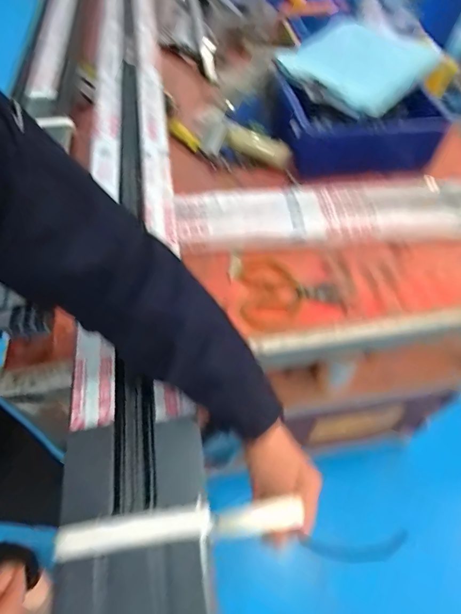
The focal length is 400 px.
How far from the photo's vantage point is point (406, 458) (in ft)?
5.691

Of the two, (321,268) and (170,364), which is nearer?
(170,364)

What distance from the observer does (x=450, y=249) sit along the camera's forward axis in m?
0.659

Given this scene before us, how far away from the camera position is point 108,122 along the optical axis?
752 mm

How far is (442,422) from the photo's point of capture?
167.1 centimetres

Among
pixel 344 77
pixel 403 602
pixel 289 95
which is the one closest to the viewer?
pixel 289 95

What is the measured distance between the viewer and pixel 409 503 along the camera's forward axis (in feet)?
5.439

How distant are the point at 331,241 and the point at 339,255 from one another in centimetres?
2.5

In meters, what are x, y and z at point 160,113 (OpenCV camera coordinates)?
(-0.136, -0.379, 0.774)

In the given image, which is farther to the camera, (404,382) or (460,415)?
(460,415)

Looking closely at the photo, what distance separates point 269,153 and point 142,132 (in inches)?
9.57

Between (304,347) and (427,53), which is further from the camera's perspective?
(427,53)

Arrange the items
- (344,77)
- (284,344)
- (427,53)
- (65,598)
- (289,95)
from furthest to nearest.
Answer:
(344,77)
(427,53)
(289,95)
(284,344)
(65,598)

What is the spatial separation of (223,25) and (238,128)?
439 mm

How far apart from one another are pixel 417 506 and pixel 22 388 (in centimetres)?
170.8

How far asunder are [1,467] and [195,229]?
19.02 inches

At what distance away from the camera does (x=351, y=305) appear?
0.596m

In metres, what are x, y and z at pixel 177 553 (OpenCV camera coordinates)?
(-0.046, 0.216, 0.345)

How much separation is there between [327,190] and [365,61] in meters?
0.555

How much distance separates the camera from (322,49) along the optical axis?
1042mm

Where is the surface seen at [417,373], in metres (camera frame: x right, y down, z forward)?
(0.430, 0.153, 0.910)

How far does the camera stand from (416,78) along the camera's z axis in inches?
38.35

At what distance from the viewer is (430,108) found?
2.388 ft
